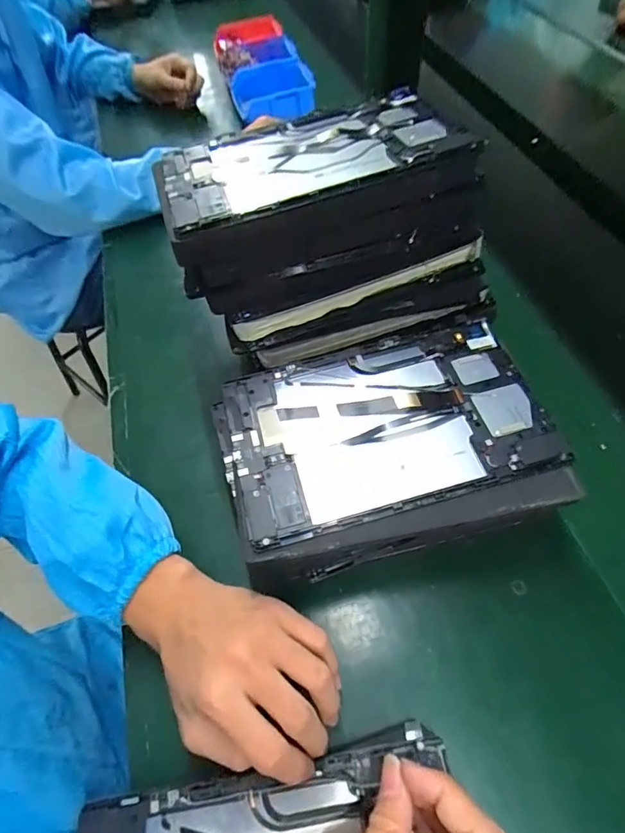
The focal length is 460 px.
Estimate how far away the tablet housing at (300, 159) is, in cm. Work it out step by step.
Endpoints: (165, 225), (486, 144)
Actual span ≈ 27.9 cm
Span in the image = √((486 - 165)² + (225 - 144)²) = 331 px
Depth = focal length × actual span / span in the image = 460 × 27.9 / 331 = 38.8 cm
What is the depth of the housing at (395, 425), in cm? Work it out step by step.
Endpoints: (227, 484), (543, 409)
Actual span ≈ 25.6 cm
Span in the image = √((543 - 227)² + (484 - 409)²) = 325 px
Depth = focal length × actual span / span in the image = 460 × 25.6 / 325 = 36.2 cm
